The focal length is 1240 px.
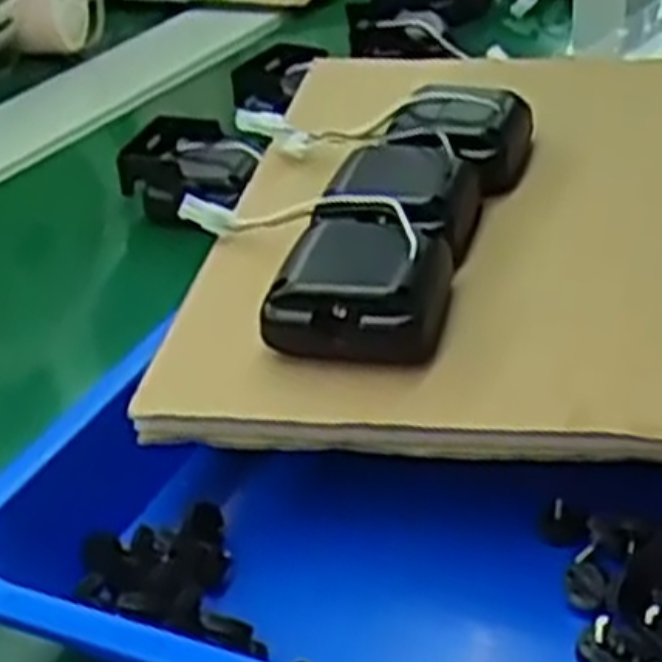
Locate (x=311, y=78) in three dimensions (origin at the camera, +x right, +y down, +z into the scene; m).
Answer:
(-0.012, -0.159, 0.769)

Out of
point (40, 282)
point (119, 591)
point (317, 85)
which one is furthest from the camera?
point (40, 282)

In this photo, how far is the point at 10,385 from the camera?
1.088m

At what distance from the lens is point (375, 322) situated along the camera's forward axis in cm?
45.3

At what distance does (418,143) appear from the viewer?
56.7cm

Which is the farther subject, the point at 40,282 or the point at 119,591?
the point at 40,282

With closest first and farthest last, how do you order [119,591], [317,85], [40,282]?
[119,591] < [317,85] < [40,282]

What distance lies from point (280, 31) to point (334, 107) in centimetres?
25.8

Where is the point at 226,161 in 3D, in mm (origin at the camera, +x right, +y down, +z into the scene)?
(-60, -97, 706)

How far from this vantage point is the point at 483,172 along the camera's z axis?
56.5 centimetres

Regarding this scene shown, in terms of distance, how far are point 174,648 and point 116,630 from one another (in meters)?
0.020

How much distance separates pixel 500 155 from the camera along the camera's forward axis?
572 mm

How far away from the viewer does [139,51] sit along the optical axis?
1.003 m

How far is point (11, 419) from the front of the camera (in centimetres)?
110.8

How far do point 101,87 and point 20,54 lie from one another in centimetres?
7.5

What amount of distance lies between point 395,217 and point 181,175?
0.756 feet

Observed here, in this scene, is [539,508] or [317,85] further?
[317,85]

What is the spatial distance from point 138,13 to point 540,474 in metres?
0.758

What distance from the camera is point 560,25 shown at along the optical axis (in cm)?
99.1

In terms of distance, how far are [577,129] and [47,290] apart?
479 mm

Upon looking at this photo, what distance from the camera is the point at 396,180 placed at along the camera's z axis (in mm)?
570

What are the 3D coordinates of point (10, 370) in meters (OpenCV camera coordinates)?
(-0.276, 0.033, 1.075)
